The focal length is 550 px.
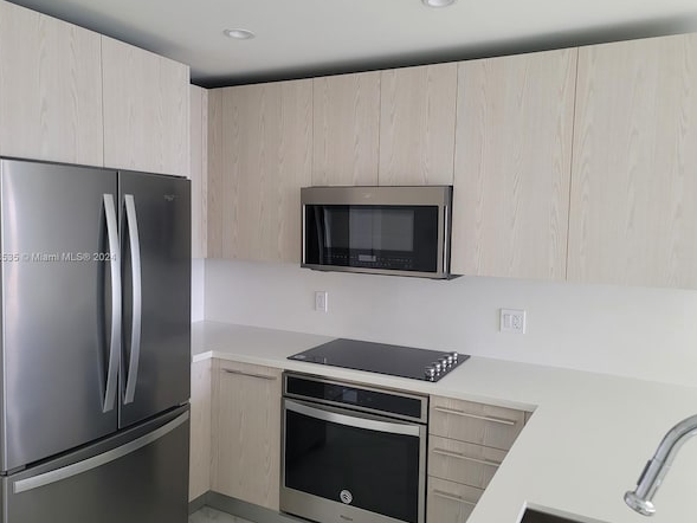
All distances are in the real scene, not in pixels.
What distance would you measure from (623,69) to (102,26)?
2.06 metres

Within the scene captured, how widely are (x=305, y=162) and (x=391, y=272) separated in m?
0.74

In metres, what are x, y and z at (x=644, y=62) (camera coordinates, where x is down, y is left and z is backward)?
(-0.74, -1.10, -2.04)

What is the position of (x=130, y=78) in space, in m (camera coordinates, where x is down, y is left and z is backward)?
(-0.74, 0.89, -2.22)

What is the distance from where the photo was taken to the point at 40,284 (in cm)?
183

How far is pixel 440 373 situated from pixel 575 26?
1.50 meters

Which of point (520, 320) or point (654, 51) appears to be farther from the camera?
point (520, 320)

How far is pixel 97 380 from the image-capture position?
79.9 inches

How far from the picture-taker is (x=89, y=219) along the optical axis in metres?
1.96

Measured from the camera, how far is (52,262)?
6.09 feet

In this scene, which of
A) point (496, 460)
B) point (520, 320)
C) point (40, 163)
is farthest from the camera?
point (520, 320)

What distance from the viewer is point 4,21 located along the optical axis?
176cm

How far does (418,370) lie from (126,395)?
3.98 feet

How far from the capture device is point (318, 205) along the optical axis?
2675 mm

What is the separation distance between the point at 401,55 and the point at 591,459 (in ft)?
6.17

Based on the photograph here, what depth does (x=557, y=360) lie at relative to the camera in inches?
101

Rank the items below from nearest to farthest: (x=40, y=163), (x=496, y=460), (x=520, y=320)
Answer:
(x=40, y=163) < (x=496, y=460) < (x=520, y=320)

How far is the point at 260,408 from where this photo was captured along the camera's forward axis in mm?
2667

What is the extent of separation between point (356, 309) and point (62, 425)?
1.56m

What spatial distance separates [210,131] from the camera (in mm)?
3060

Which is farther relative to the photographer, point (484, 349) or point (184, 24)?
point (484, 349)

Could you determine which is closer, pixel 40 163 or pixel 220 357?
pixel 40 163

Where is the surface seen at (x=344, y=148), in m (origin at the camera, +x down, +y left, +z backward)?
(-0.55, 0.02, -2.67)
